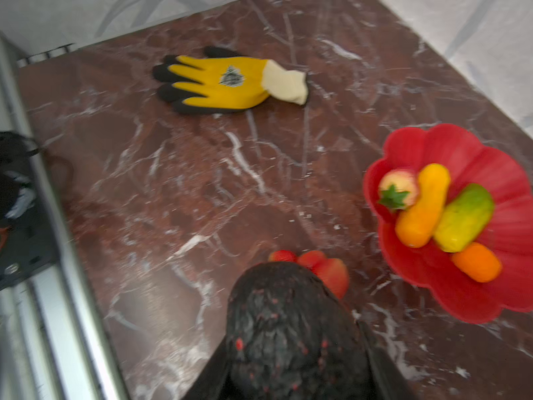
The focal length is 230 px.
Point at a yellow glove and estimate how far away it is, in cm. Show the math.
Location: (223, 84)
Endpoints: (163, 84), (304, 72)
Size in the image = sqrt((304 - 163)^2 + (84 - 72)^2) = 142 px
Real size: about 22.5 cm
Distance from the camera = focal length * real size / size in the image = 230 * 22.5 / 142 = 36.4 cm
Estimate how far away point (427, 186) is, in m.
0.316
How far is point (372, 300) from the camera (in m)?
0.292
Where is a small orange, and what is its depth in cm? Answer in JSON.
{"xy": [476, 260], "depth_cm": 28.2}
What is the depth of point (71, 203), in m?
0.296
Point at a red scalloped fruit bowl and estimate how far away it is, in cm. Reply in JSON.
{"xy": [520, 236], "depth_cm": 31.2}
